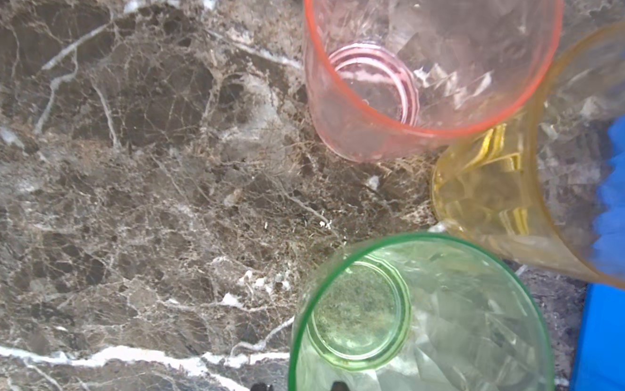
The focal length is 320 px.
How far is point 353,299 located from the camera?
0.581 feet

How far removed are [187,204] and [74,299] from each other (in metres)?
0.08

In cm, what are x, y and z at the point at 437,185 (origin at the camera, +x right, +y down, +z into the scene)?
(7.0, -0.4, 18.4)

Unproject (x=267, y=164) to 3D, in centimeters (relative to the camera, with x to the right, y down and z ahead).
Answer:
(-2.7, -1.6, 18.7)

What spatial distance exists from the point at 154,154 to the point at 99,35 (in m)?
0.07

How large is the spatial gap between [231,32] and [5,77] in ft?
0.42

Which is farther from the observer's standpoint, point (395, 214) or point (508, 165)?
point (395, 214)

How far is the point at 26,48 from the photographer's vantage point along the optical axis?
17.9 cm

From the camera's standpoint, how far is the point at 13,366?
0.16m

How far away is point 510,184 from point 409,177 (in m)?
0.08

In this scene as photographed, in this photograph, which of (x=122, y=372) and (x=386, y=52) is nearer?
(x=122, y=372)

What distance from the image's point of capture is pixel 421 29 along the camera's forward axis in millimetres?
205

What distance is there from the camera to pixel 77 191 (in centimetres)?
17.4

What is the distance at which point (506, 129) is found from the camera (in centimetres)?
11.7

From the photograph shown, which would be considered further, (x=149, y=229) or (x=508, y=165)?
(x=149, y=229)

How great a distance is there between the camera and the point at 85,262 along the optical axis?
0.17 meters

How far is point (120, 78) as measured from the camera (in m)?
0.18

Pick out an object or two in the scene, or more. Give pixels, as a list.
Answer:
- pink translucent tumbler [436, 13]
- green translucent plastic tumbler [436, 381]
- amber translucent tumbler [536, 185]
